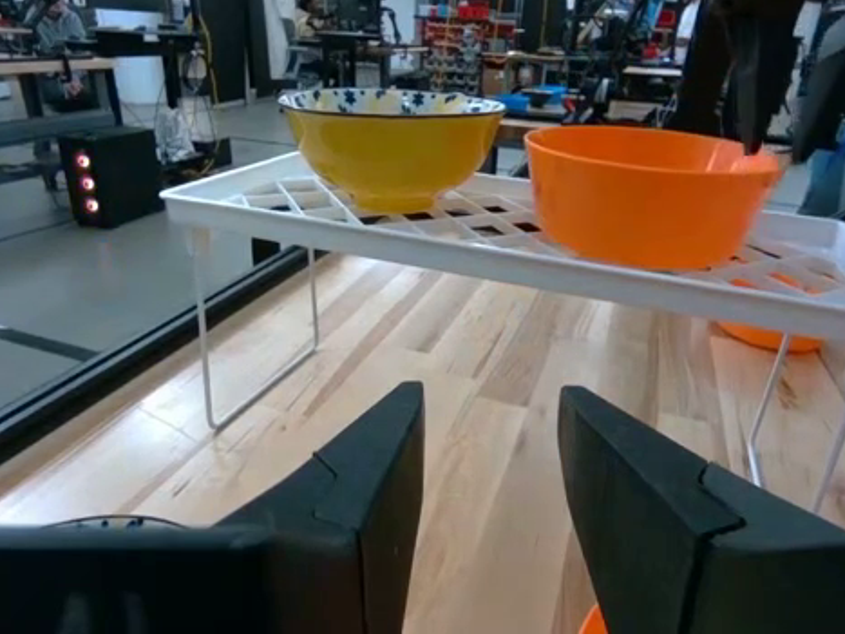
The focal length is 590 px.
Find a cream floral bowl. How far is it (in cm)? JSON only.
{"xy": [391, 145], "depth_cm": 27.8}
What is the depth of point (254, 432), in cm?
37.8
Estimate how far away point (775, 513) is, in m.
0.063
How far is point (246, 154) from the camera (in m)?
3.497
